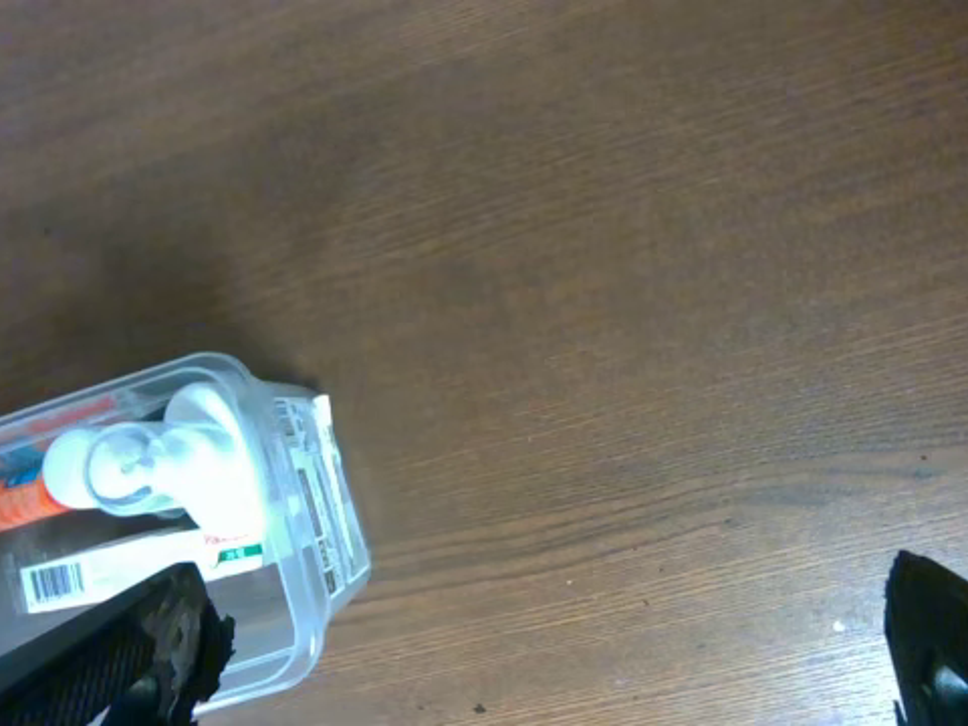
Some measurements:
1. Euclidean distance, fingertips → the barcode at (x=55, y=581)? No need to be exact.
31cm
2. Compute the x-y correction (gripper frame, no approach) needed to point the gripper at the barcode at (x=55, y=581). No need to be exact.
22cm left and 15cm down
